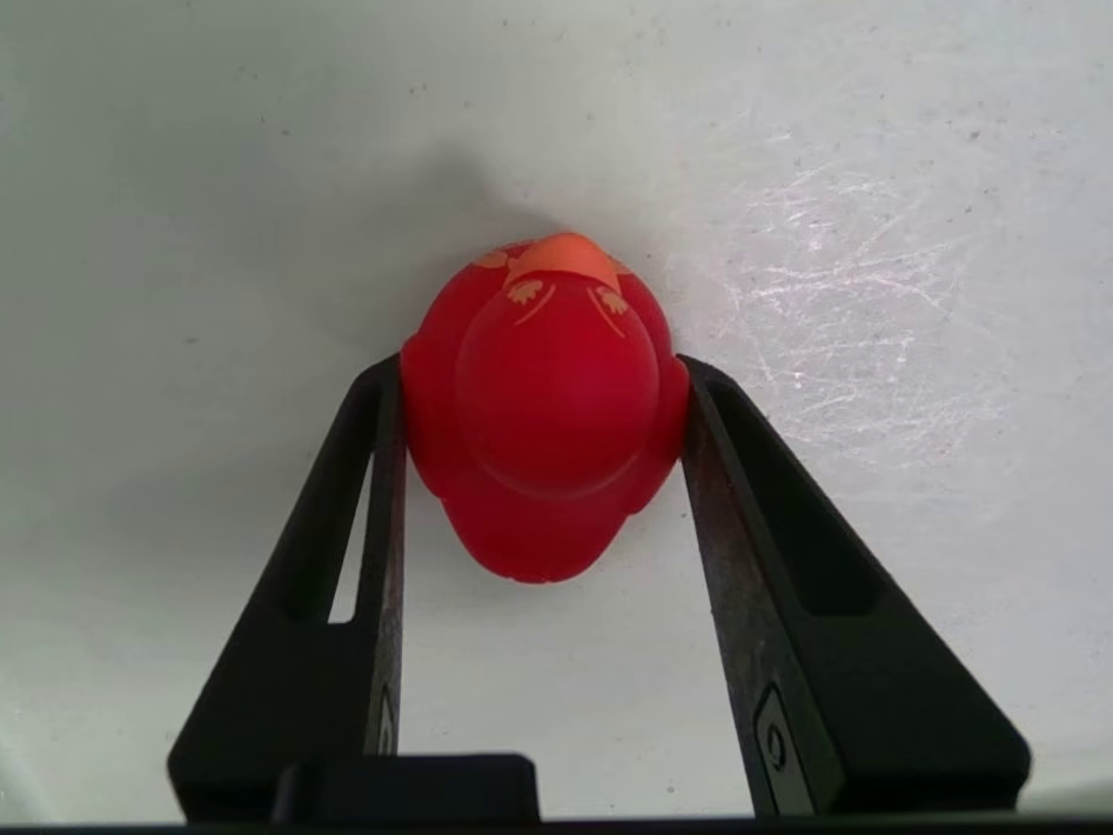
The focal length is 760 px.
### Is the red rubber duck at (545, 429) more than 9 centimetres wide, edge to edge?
No.

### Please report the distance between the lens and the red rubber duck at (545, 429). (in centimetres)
8.8 centimetres.

